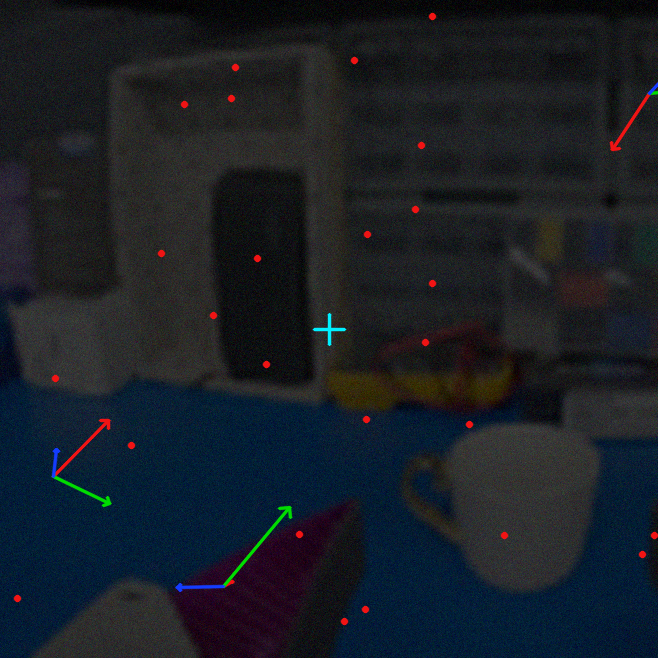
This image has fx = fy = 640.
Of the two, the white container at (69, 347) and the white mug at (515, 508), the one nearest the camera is the white mug.
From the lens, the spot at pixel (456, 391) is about five hundred eighty-two millimetres away.
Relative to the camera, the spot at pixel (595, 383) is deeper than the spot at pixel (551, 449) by one hundred thirty-nine millimetres.
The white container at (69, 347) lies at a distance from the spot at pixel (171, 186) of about two hundred twenty-two millimetres.
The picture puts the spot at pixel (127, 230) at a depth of six hundred eighty-five millimetres.
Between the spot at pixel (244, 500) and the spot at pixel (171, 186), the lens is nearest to the spot at pixel (244, 500).
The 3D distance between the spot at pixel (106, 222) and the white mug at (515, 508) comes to six hundred six millimetres.
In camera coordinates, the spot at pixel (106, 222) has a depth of seven hundred forty-five millimetres.
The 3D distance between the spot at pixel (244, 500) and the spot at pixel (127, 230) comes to three hundred forty-five millimetres.
